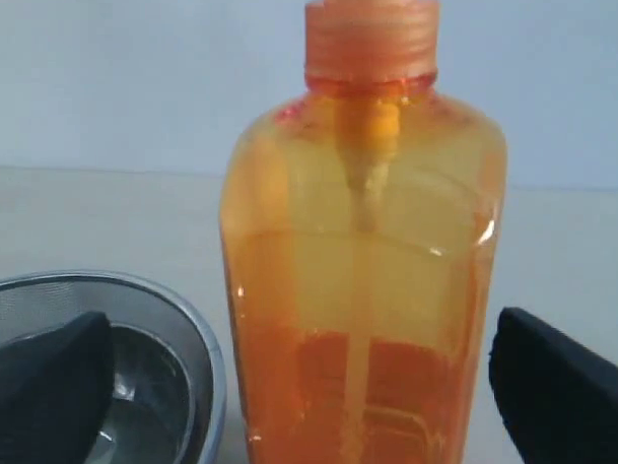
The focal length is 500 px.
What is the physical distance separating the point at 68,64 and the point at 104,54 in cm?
5.0

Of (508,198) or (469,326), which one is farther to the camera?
(508,198)

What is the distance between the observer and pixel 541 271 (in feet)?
1.382

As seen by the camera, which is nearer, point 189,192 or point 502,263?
point 502,263

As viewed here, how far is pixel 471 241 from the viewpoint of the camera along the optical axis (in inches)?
17.96

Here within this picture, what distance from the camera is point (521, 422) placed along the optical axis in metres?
0.110

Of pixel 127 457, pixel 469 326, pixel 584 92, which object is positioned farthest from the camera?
pixel 584 92

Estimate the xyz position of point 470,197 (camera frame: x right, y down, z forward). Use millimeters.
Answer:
(167, -36, 518)

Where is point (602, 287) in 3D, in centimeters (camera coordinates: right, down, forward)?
(22.9, 4.3, 39.9)

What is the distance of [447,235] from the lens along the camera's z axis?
1.503ft

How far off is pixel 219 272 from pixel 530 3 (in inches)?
14.35

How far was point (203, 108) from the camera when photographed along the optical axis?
56.0cm

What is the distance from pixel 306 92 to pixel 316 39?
0.059m

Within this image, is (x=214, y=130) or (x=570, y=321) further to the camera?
(x=214, y=130)

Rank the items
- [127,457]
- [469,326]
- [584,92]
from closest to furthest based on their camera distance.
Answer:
1. [127,457]
2. [469,326]
3. [584,92]

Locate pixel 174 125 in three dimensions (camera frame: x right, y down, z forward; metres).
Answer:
(-0.158, -0.125, 0.580)

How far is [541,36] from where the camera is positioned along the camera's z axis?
45.8 centimetres

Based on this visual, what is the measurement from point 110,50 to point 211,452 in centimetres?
48.0

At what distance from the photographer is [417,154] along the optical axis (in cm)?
52.8

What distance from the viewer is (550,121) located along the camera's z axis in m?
0.497

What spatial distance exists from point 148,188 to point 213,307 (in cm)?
24.8

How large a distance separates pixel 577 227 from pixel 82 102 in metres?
0.554

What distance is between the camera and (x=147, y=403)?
278 mm
